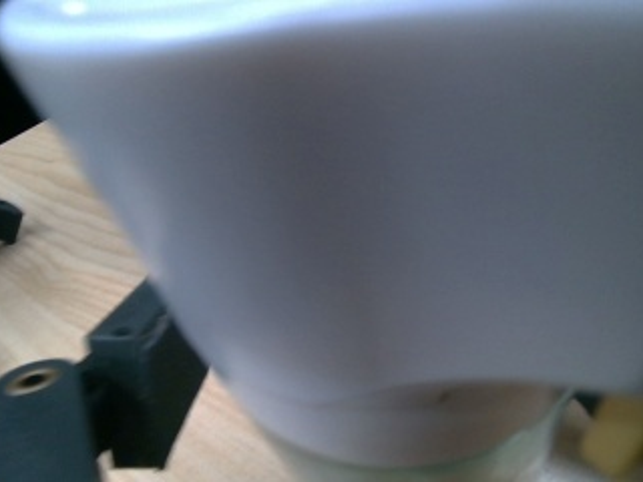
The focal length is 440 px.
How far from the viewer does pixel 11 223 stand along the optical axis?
25.5 cm

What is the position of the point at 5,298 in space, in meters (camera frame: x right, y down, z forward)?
(-0.162, 0.029, 0.227)

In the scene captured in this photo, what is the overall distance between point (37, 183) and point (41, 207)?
36mm

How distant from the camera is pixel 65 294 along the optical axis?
0.720 ft

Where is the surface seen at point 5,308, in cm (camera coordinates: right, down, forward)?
(-15.8, 3.4, 22.2)

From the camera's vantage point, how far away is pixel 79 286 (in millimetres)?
221

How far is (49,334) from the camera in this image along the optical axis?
0.203 meters

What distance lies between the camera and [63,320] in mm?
207

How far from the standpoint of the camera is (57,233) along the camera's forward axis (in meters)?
0.259

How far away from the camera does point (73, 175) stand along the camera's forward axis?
0.306 meters

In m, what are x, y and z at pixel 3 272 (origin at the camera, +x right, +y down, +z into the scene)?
(-0.175, 0.017, 0.244)

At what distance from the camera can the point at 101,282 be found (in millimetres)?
220

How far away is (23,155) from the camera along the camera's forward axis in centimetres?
34.8
